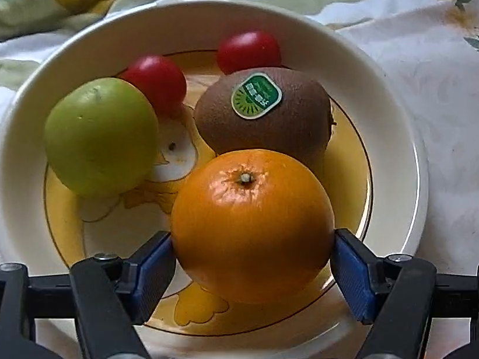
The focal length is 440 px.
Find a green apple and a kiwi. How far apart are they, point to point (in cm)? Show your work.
Green apple: at (102, 129), depth ≈ 16.7 cm
Kiwi: at (297, 126), depth ≈ 18.2 cm
Difference across the image ≈ 7.9 cm
Depth difference = 18.2 − 16.7 = 1.5 cm
Distance = √(difference across the image² + depth difference²) = √(7.9² + 1.5²) = 8.0 cm
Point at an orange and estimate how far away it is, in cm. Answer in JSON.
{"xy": [251, 222], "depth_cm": 12.1}
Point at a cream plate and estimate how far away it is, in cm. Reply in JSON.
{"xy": [374, 174], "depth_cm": 20.6}
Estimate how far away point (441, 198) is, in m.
0.214
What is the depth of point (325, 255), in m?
0.131
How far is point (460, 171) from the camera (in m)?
0.225
